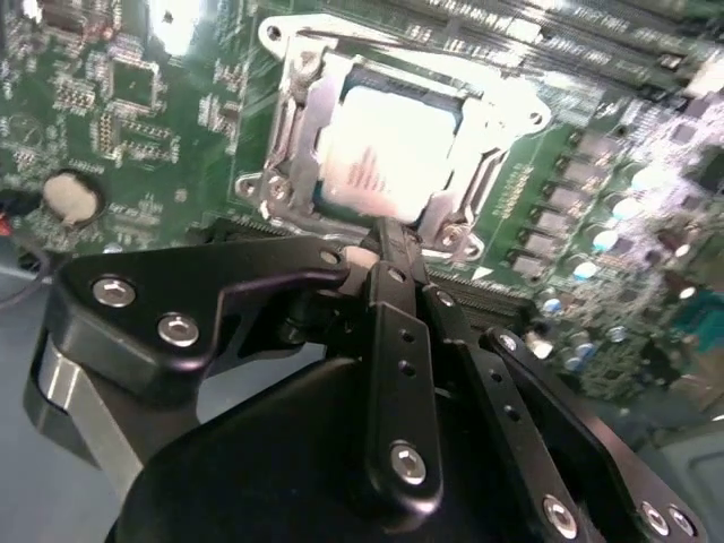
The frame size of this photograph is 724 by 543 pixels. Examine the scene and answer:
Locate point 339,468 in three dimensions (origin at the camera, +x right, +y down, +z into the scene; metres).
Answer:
(-0.003, 0.030, 0.066)

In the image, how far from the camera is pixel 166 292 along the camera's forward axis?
0.249 ft

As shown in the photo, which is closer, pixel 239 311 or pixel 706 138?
pixel 239 311

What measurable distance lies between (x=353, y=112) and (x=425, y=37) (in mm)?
34

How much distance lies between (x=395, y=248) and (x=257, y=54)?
8.3cm

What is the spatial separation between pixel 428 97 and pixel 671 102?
78 mm

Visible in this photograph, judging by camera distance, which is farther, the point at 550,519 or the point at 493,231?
the point at 493,231

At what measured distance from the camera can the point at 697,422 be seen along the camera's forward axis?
7.52 inches

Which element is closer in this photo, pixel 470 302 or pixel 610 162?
pixel 610 162

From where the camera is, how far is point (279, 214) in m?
0.178

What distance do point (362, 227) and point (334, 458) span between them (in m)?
0.120

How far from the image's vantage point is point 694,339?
203 millimetres

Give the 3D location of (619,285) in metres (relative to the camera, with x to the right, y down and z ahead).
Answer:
(0.115, 0.007, 0.197)

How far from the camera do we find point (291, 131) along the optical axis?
0.160m

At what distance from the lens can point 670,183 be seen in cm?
17.2

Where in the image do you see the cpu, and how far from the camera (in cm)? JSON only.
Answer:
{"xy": [389, 152], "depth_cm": 16.1}

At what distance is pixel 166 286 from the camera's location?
0.253 feet

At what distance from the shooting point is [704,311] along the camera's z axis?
0.195 metres
